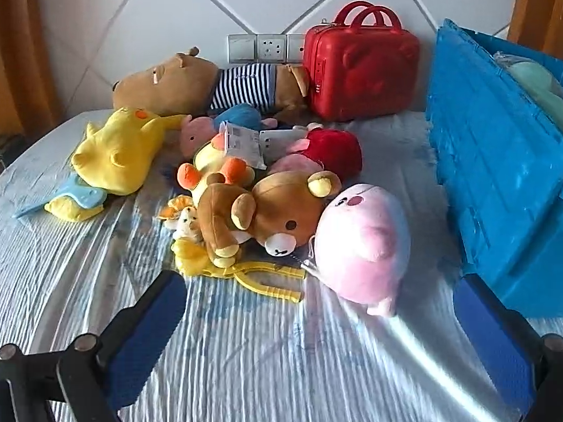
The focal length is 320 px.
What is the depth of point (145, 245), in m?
0.467
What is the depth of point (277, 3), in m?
0.779
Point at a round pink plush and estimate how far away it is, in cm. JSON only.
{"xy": [363, 239], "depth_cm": 32.6}
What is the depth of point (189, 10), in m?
0.751
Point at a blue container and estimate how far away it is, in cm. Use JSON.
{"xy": [538, 220], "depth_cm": 23.4}
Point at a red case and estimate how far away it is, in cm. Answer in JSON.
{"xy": [363, 69], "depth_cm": 70.3}
